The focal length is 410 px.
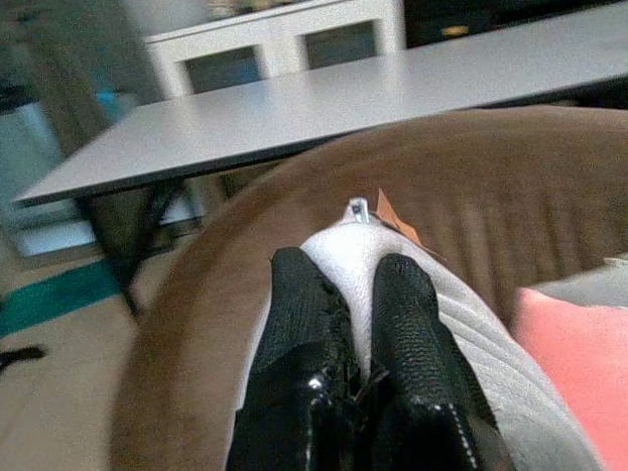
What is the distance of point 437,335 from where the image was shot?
0.064 m

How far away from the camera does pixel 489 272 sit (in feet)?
1.656

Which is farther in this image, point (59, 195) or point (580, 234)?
point (59, 195)

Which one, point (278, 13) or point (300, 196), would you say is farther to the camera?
point (278, 13)

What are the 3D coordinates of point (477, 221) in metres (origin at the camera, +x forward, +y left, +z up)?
(0.504, -0.201, 0.017)

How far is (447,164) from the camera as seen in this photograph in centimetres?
51.5

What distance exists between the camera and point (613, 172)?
47.4cm

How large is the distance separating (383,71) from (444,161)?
1.570 ft

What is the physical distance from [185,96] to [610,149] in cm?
97.2

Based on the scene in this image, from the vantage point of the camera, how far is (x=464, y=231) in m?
0.505

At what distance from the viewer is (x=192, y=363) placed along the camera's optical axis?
38.5 cm

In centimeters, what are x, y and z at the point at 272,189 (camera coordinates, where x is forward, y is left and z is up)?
(51.0, 5.1, 5.7)

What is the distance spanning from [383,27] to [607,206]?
0.866 m

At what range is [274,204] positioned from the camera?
49.6 centimetres

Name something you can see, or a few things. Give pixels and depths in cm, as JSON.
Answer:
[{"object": "grey pillow", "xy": [365, 259], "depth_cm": 8.3}]

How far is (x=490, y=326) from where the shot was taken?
0.118 metres

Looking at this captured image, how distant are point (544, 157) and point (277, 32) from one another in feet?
2.854

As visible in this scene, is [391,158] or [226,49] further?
[226,49]
